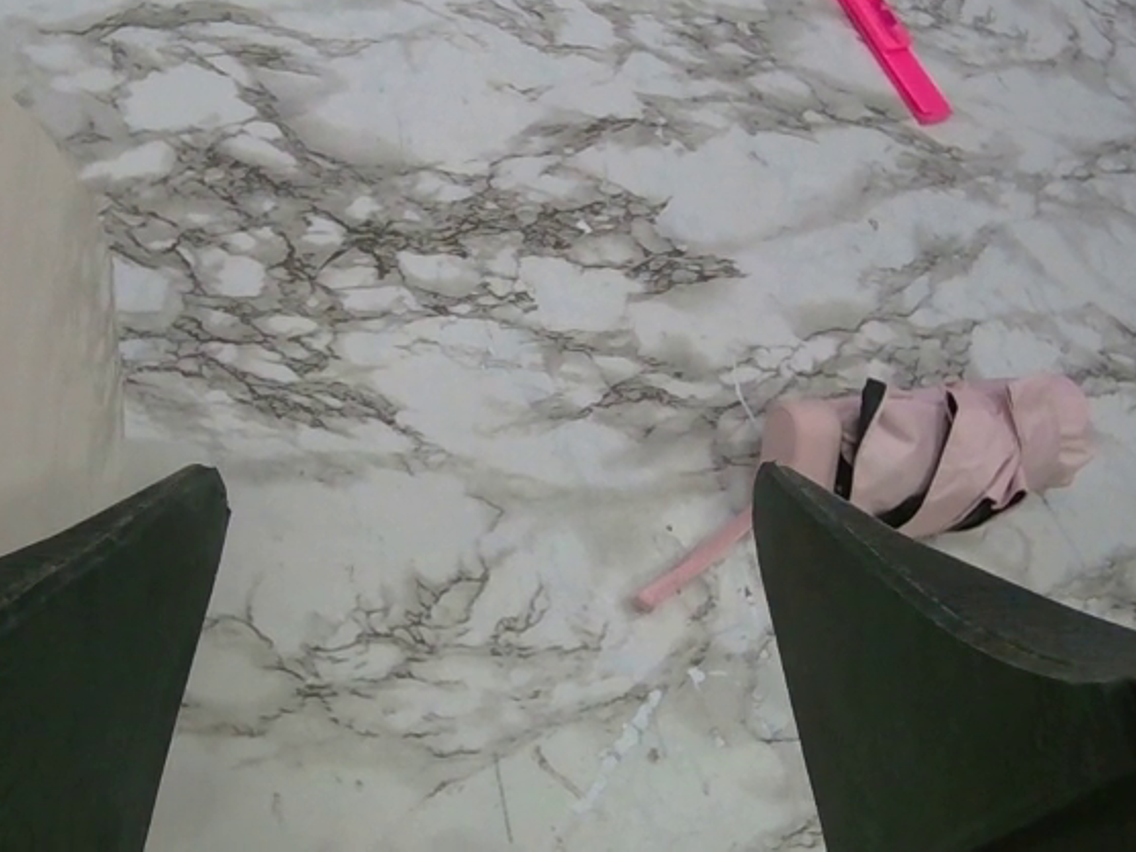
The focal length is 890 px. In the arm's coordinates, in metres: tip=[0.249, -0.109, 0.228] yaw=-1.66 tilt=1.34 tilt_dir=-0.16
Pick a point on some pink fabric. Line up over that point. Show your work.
Pink fabric: at (969, 444)
Going straight down, the gripper lands at: (348, 664)
Offset right in the image ~ 0.253 m
Offset up in the image ~ 0.090 m
Image right, in the arm's axes = (cos(yaw), sin(yaw)) = (cos(-1.66), sin(-1.66)) = (-0.089, -0.996)
Image up, in the arm's axes = (-sin(yaw), cos(yaw)) = (0.996, -0.089)
Move = offset right * image right + offset up * image up = 0.253 * (-0.089, -0.996) + 0.090 * (0.996, -0.089) = (0.067, -0.260) m
Target = tip + move = (0.249, -0.109) + (0.067, -0.260) = (0.316, -0.369) m
Distance to move = sqrt(0.067**2 + (-0.260)**2) = 0.268 m
Lined up before moving (within 0.02 m)? 0.268 >= 0.02, so no
